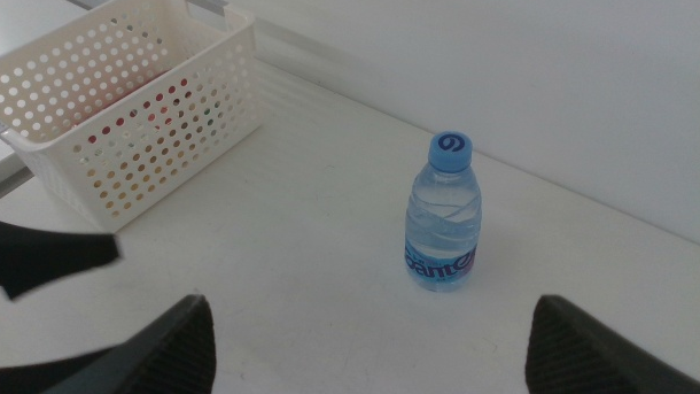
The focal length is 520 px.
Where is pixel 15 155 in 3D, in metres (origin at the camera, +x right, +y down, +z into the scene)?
(-0.411, -0.051, 0.636)

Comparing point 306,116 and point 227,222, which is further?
point 306,116

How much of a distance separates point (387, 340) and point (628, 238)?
0.887 ft

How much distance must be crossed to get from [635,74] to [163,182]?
0.475m

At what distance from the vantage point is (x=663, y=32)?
413mm

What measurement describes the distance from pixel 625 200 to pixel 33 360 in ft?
1.936

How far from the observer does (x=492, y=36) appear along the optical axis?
0.512m

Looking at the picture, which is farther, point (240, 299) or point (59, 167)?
point (240, 299)

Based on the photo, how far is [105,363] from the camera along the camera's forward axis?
86 millimetres

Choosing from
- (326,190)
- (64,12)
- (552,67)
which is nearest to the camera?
(552,67)

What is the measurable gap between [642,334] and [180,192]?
1.596ft

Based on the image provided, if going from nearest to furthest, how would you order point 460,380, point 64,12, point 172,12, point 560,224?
1. point 460,380
2. point 560,224
3. point 172,12
4. point 64,12

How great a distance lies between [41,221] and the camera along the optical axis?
0.577m

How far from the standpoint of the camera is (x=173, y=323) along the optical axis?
3.90 inches

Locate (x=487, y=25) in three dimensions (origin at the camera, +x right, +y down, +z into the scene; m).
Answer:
(0.133, -0.166, 0.508)

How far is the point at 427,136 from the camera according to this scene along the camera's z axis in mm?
640

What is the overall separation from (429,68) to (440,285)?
0.820 ft

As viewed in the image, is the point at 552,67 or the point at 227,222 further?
the point at 227,222

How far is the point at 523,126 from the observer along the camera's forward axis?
1.836 feet

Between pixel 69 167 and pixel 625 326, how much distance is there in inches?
20.15

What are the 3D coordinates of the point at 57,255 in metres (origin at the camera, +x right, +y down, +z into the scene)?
(-0.163, 0.033, 0.290)

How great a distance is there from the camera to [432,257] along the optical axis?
0.447 m

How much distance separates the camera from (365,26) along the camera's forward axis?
1.991 ft
